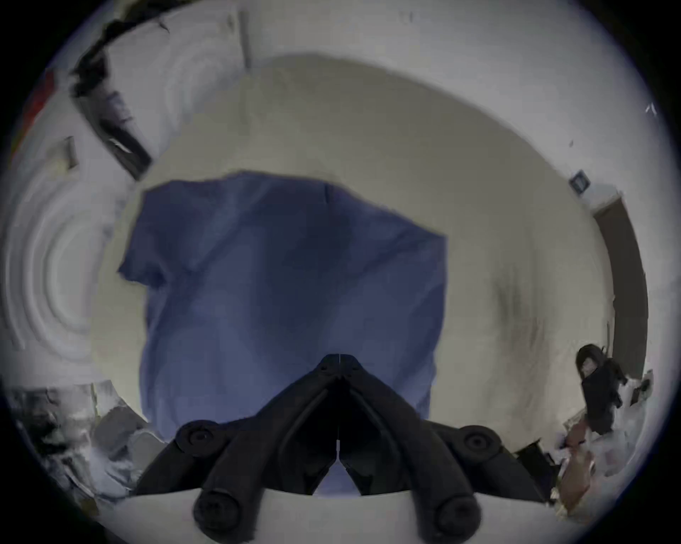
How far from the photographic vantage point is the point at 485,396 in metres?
0.23

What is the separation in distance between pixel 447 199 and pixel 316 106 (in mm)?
327

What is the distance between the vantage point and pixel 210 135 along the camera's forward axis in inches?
11.03

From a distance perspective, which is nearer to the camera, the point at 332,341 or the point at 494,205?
the point at 332,341

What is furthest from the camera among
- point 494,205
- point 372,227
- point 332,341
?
point 494,205

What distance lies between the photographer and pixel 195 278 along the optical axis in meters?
0.22

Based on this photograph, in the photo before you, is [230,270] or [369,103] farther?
[369,103]

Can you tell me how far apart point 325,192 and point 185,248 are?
20.8 cm

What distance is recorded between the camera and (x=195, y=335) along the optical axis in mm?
203

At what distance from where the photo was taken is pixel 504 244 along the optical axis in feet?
0.96

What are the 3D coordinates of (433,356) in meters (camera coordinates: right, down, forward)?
(0.122, 0.111, 0.234)

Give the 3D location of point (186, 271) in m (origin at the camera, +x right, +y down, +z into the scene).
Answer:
(-0.205, -0.002, 0.217)

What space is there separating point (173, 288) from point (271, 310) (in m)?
0.14

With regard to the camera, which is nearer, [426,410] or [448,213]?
[426,410]

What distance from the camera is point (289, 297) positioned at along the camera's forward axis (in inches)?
8.92

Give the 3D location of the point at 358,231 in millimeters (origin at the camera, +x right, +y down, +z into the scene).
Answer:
(22, -53, 254)

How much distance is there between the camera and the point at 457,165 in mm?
327

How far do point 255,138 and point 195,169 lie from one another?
119mm

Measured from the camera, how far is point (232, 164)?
0.27 m

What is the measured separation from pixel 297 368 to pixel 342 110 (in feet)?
1.52

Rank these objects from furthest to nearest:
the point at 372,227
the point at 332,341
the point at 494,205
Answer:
the point at 494,205 > the point at 372,227 > the point at 332,341

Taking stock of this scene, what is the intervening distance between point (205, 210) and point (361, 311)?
0.25m

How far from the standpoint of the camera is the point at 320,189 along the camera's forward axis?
0.26m
